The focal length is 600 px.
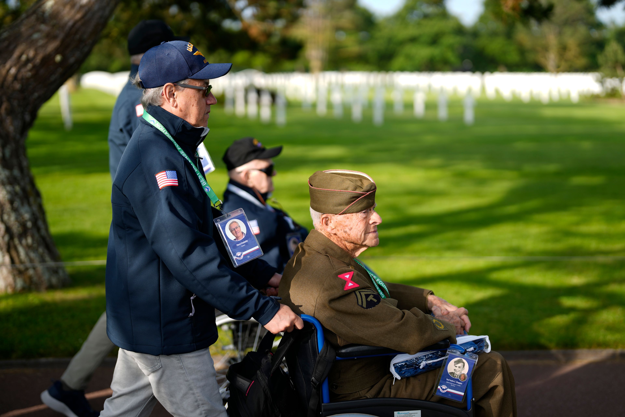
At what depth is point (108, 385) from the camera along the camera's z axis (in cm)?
421

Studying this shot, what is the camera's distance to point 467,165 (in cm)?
1490

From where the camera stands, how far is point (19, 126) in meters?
5.57

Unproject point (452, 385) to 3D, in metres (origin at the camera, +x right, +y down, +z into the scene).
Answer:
(0.60, 0.76, 2.58)

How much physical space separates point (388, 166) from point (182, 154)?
12716mm

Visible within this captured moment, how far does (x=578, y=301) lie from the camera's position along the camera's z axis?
19.0 feet

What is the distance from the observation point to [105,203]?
10.4 meters

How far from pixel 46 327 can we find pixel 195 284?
11.7 feet

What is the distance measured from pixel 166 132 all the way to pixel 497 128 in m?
23.2

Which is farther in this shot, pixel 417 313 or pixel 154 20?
pixel 154 20

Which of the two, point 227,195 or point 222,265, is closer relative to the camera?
point 222,265

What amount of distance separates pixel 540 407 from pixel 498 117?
89.5 feet

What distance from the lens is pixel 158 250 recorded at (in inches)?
87.7

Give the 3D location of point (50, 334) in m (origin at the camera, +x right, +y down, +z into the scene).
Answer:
(-2.20, 1.06, 5.02)

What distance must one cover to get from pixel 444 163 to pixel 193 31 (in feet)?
27.4

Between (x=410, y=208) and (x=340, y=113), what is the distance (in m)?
22.6

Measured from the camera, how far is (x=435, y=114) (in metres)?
31.3

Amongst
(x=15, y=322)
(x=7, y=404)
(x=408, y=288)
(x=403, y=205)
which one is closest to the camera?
(x=408, y=288)

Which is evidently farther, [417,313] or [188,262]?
[417,313]

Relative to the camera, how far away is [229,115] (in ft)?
104

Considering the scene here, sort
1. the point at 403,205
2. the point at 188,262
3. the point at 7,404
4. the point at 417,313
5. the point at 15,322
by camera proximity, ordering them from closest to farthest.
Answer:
the point at 188,262 → the point at 417,313 → the point at 7,404 → the point at 15,322 → the point at 403,205

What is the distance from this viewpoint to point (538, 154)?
54.8ft

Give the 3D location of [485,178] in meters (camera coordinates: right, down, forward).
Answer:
(3.77, -0.66, 13.09)
